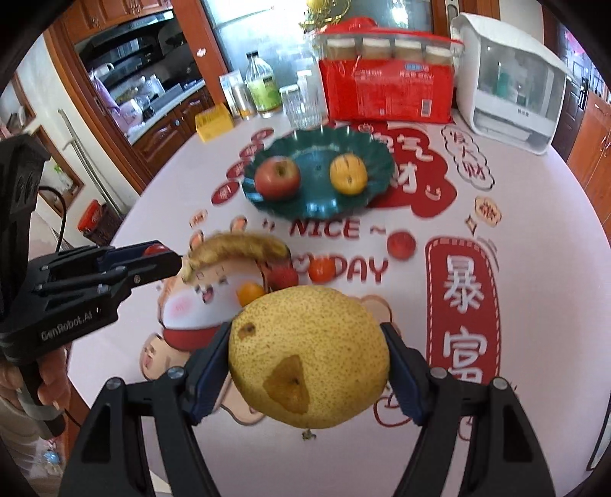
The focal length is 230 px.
**Which is more close to camera, the big yellow pear or the dark green plate? Answer in JSON.**
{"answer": "big yellow pear"}

**gripper aperture needed for the yellow orange? Give it in inches. Answer in JSON.**
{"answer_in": 2.0}

**Find the distance between the yellow orange @ <348, 174> and the dark green plate @ <321, 203>. Give it in inches. Answer in JSON.**
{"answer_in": 2.2}

**Of the two, the brown-spotted banana and the yellow box @ <214, 122>, which is closest to the camera? Answer in JSON.**
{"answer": "brown-spotted banana"}

**Could you figure out which of the red box @ <386, 92> and the yellow orange is farther away? Answer in JSON.**
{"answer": "red box"}

**Say the depth of the bottle. Give it in inches. Answer in JSON.**
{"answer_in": 18.3}

**Estimate the true distance between the bottle @ <262, 88> and the red apple @ <278, 179>. Give it in inches. Answer in JSON.**
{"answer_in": 15.0}

